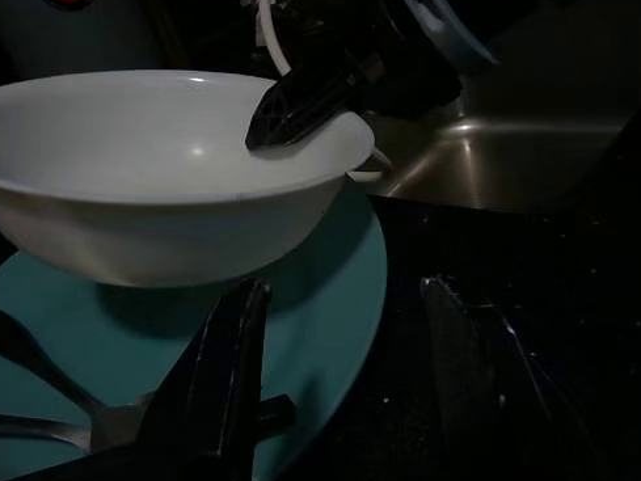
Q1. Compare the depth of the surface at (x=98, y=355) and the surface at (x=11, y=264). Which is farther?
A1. The surface at (x=11, y=264).

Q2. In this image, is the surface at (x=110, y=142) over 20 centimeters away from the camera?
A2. Yes

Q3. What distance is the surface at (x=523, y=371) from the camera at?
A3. Approximately 7.7 centimeters.

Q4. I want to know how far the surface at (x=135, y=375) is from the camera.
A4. I'd say 20.6 centimeters.

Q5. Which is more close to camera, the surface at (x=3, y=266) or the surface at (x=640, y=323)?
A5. The closer one is the surface at (x=640, y=323).

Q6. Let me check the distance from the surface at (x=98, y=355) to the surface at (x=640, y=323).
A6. Estimated: 20.0 centimeters.

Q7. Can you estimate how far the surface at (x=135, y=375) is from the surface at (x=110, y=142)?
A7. Roughly 11.4 centimeters.

